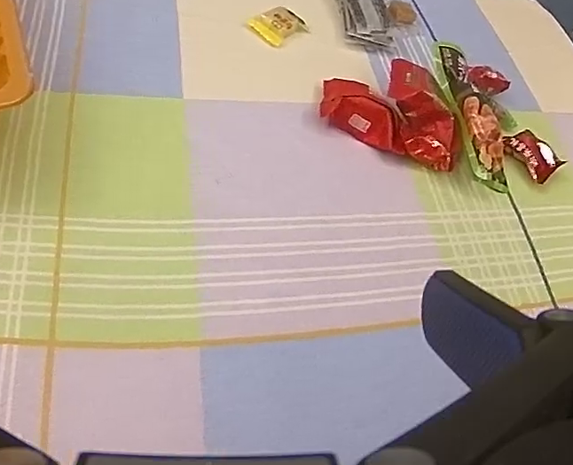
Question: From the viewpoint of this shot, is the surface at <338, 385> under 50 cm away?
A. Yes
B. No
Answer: A

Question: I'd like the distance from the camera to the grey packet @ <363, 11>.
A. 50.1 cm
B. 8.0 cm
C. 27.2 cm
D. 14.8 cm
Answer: A

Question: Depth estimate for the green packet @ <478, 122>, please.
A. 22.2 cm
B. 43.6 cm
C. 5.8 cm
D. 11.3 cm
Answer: B

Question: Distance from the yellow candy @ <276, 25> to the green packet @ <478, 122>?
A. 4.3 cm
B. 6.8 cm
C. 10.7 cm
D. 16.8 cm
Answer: D

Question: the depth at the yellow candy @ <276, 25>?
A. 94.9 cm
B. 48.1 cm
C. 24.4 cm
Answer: B

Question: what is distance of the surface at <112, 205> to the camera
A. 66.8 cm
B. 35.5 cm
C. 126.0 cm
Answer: B

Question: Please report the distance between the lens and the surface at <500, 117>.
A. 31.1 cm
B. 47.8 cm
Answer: B

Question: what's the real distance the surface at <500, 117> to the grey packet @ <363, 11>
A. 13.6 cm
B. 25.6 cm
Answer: A

